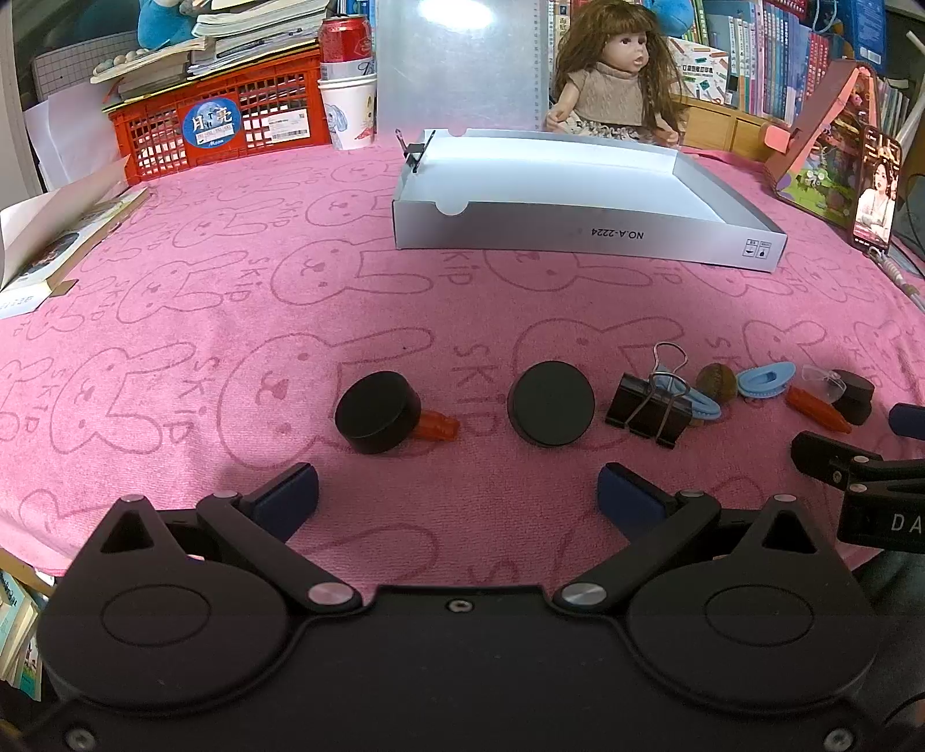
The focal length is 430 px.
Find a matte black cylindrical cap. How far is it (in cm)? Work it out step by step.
Pixel: (550, 403)
Endpoints: (521, 436), (582, 374)
Size in pixels = √((582 − 521)² + (436 − 374)²) = 87 px
True size ≈ 3.4 cm
Distance = focal length × true size ÷ size in pixels = 430 × 3.4 ÷ 87 = 16.8 cm
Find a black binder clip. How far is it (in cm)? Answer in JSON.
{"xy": [653, 410], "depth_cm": 15.9}
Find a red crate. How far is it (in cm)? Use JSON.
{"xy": [149, 126], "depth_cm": 46.5}
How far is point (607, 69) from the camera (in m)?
0.435
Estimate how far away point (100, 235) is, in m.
0.342
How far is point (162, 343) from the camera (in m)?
0.212
